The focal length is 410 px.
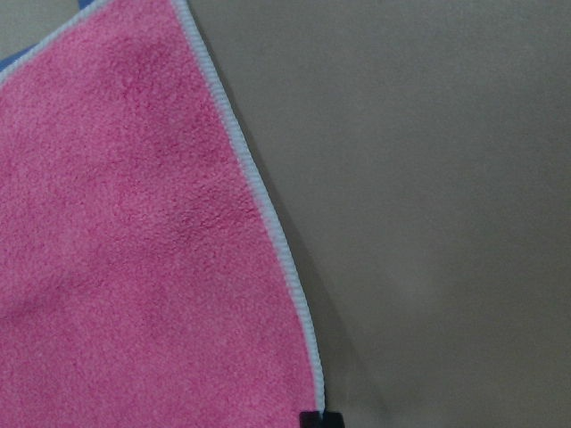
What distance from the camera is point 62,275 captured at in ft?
0.68

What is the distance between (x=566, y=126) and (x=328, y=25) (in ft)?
0.31

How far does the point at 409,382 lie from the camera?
16.2 cm

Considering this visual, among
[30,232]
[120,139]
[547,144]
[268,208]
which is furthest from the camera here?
[30,232]

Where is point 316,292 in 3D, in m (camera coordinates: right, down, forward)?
(0.013, 0.034, 0.172)

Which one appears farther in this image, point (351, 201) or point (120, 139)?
point (120, 139)

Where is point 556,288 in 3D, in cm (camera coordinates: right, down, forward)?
(9.5, 2.7, 14.4)

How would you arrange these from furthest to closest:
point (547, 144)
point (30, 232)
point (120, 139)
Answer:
point (30, 232)
point (120, 139)
point (547, 144)

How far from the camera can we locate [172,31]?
0.604ft

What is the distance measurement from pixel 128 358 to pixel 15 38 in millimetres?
177

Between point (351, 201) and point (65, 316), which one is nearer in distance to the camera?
point (351, 201)

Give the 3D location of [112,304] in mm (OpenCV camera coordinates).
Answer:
(-84, 45, 200)

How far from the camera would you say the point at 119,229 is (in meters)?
0.20

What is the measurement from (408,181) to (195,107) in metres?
0.10

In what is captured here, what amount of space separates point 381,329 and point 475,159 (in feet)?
0.24

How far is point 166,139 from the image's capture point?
18.8 centimetres

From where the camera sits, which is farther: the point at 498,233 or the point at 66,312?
the point at 66,312

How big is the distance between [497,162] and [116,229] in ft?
0.55

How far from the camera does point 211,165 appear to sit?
0.594 feet

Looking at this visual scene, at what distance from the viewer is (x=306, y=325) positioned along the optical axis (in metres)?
0.17

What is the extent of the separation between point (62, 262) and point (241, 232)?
3.94 inches

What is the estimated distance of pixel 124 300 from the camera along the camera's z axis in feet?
0.65

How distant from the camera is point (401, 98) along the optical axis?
15.7 cm
